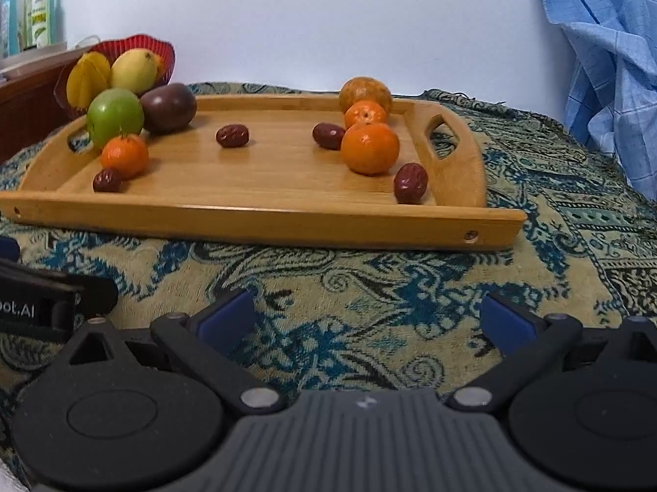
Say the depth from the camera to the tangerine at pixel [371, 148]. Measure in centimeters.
24.5 centimeters.
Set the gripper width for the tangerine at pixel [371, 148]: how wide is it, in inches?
1.6 inches.
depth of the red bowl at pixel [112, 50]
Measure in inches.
19.8 inches.
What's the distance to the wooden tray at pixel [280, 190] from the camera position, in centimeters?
23.4 centimeters.
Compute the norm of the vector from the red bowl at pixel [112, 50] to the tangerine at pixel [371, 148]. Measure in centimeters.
59.1 centimeters.
